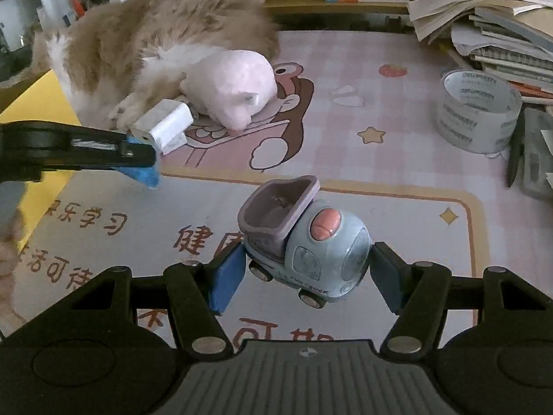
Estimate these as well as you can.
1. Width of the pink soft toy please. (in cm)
8.4
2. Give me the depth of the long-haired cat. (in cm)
40.2
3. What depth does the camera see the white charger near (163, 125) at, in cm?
30.0
